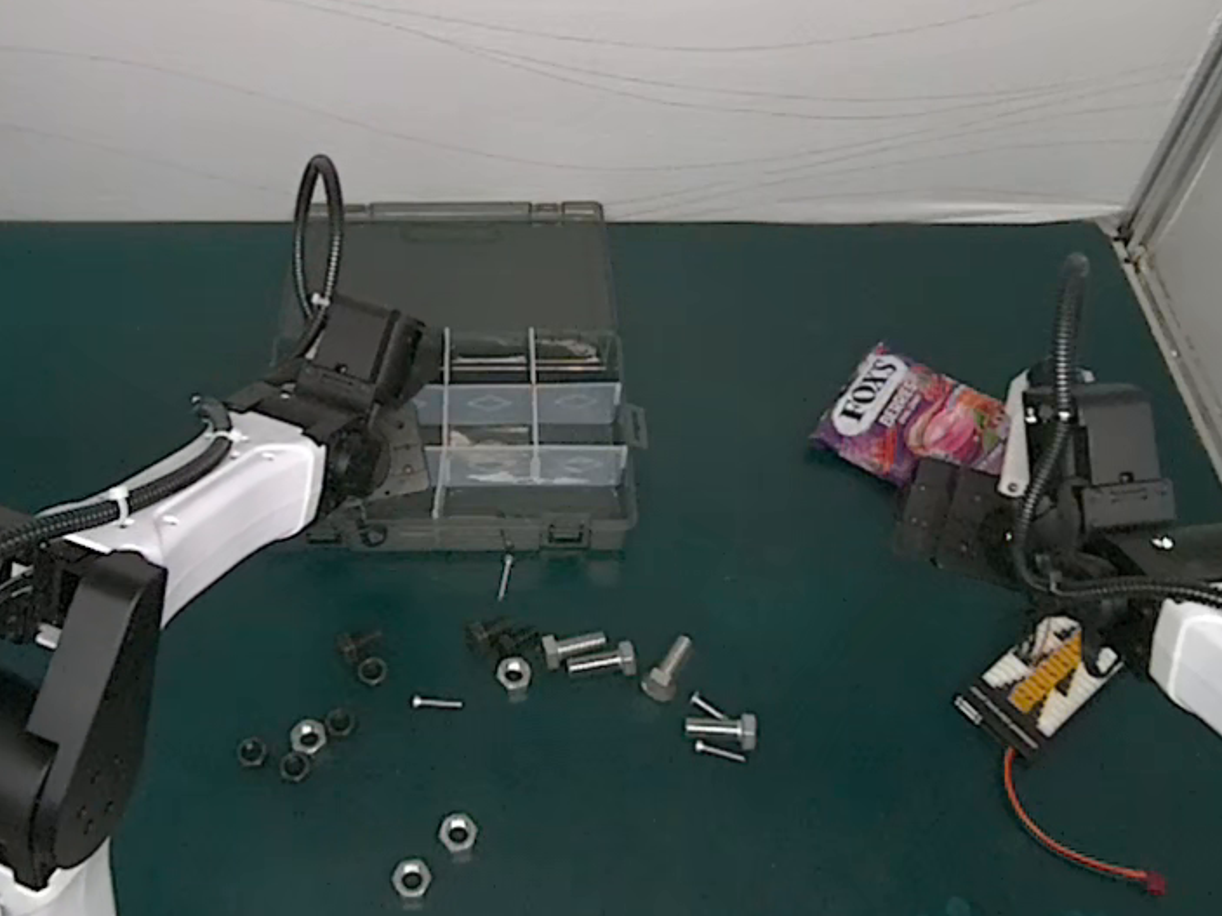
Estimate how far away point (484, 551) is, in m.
1.019
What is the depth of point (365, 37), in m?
1.105
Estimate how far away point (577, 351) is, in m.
1.136
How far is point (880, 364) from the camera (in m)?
1.115
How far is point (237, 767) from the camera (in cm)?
89.3
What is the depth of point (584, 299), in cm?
117.1
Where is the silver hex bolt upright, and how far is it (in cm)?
(657, 683), 92.7 cm
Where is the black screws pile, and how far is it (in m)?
(498, 631), 0.956 m
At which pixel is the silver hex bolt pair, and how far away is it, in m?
(710, 727), 0.918 m
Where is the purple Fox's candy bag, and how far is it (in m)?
(896, 414), 1.068 m
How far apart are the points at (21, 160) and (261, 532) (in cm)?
70.2
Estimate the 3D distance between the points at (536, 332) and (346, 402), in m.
0.352
